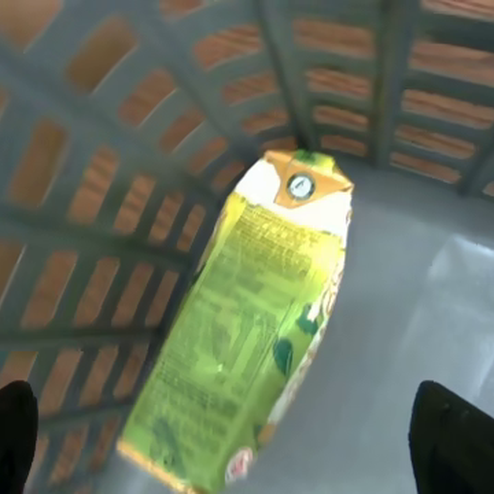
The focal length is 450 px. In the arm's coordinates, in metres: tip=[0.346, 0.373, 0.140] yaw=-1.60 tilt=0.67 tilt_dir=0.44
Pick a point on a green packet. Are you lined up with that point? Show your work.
Green packet: pixel (239, 347)
Where the gripper would land if lowered straight down: (285, 361)
Error right in the image ≈ -0.016 m
Error up in the image ≈ 0.006 m
Image right, in the arm's axes = (cos(yaw), sin(yaw)) = (cos(-1.60), sin(-1.60)) = (-0.029, -1.000)
Image up, in the arm's axes = (-sin(yaw), cos(yaw)) = (1.000, -0.029)
Move = error right × image right + error up × image up = -0.016 × (-0.029, -1.000) + 0.006 × (1.000, -0.029) = (0.006, 0.016) m
New position = tip + move = (0.346, 0.373) + (0.006, 0.016) = (0.352, 0.389) m
Length of the move = √(0.006² + 0.016²) = 0.017 m
Lined up (within 0.02 m)? 0.017 < 0.02, so yes
